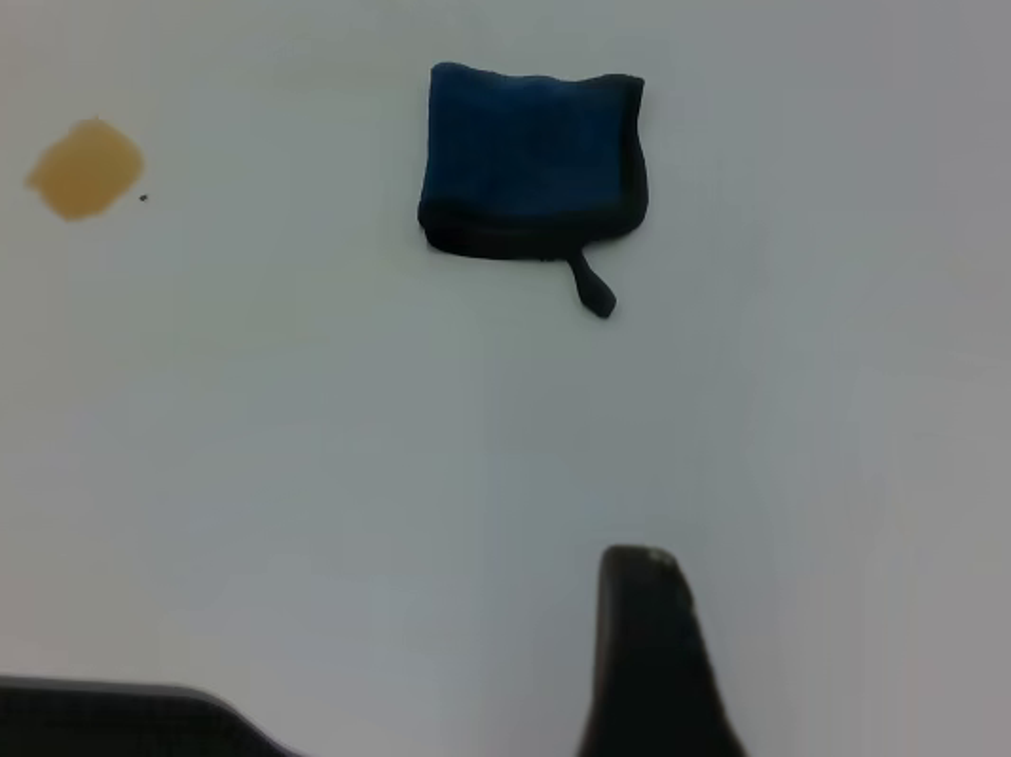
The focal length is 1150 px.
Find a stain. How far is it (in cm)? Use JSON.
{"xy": [93, 164], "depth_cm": 60.7}
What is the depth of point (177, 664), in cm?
45.8
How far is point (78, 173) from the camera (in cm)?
60.4
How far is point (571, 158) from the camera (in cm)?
58.1
